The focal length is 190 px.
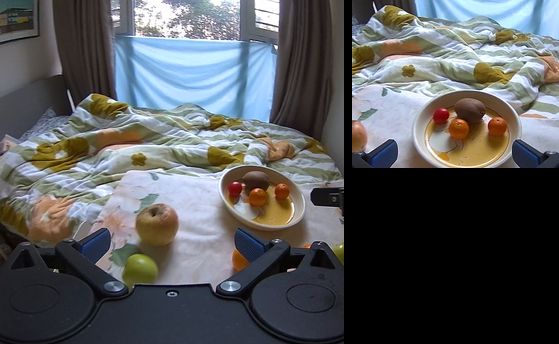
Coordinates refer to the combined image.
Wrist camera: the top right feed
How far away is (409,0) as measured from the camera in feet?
4.71

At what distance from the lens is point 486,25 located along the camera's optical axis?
117.6 cm

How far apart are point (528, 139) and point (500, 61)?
614 millimetres

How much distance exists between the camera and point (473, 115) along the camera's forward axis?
0.34 m

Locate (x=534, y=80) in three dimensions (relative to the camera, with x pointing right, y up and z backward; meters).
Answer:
(0.312, 0.018, -0.709)

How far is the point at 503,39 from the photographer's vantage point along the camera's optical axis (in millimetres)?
1079

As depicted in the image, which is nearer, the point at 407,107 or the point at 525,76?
the point at 407,107

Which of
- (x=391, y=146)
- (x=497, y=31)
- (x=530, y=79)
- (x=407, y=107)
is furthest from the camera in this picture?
(x=497, y=31)

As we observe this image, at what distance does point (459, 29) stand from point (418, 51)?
0.968ft

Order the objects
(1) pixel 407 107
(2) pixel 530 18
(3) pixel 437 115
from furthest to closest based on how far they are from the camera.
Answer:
(2) pixel 530 18 → (1) pixel 407 107 → (3) pixel 437 115

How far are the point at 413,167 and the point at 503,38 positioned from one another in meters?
0.96

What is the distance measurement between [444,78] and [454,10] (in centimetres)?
94.0

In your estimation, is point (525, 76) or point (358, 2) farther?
point (358, 2)

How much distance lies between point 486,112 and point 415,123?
14.5 centimetres

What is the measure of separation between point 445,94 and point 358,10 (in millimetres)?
1439

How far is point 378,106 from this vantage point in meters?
0.42

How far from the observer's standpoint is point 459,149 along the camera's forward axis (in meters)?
0.32

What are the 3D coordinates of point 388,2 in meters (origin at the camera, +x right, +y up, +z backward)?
(-0.565, 0.706, -1.442)

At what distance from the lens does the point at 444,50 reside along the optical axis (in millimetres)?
957

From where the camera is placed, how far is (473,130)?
34.8cm

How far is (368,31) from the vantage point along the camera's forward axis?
1.09 meters

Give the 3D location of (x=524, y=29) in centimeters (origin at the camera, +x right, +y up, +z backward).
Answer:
(54.2, 44.0, -138.4)

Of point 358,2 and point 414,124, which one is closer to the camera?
point 414,124
